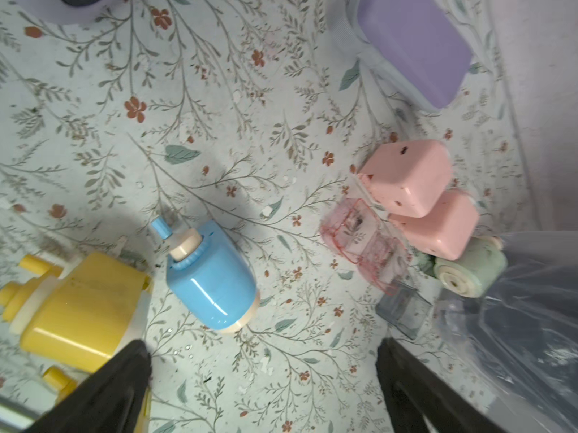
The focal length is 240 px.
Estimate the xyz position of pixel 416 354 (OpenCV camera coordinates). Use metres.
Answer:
(0.219, 0.225, 0.443)

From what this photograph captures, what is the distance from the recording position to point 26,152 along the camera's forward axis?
173mm

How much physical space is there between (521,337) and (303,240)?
0.294m

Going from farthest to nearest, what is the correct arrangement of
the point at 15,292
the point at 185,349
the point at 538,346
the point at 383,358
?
the point at 538,346, the point at 185,349, the point at 15,292, the point at 383,358

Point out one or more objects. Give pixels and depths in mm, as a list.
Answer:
- yellow sharpener (78, 304): 143 mm
- blue sharpener (212, 277): 171 mm

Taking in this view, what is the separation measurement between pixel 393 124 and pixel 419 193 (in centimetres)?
11.9

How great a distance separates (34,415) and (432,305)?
53.0cm

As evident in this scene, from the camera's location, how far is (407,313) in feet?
1.330

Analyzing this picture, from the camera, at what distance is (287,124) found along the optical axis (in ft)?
0.875

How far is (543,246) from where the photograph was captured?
35.5 centimetres

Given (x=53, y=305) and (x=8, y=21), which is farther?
(x=8, y=21)

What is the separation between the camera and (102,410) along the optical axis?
0.201 feet

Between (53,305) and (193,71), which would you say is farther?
(193,71)

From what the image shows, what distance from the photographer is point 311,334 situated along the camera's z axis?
1.091 feet

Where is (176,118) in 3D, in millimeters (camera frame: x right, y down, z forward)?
(-106, -86, 217)

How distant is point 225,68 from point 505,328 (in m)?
0.451

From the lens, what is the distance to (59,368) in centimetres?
19.5

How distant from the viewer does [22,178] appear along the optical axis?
17.5 centimetres
